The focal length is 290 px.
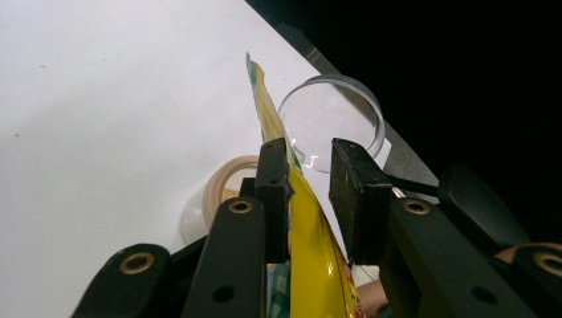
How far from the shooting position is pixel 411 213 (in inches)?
2.81

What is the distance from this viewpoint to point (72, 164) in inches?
9.67

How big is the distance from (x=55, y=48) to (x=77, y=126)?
84 millimetres

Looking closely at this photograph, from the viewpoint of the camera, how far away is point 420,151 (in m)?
1.342

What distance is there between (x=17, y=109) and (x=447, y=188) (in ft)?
1.515

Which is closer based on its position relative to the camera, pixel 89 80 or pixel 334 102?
pixel 334 102

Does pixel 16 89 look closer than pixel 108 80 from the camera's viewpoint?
Yes

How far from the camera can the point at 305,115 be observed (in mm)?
217

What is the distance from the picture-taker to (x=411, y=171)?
1558mm

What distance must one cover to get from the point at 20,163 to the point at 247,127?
0.213m

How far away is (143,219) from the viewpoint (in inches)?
10.18

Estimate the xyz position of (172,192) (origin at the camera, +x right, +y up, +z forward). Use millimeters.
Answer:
(-105, -33, 280)

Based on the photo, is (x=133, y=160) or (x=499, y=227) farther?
(x=499, y=227)

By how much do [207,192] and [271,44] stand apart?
29.9 centimetres

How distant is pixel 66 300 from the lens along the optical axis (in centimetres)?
21.2

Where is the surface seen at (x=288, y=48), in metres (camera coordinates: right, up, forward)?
(0.011, 0.173, 0.448)

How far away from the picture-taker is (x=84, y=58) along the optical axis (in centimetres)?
28.4
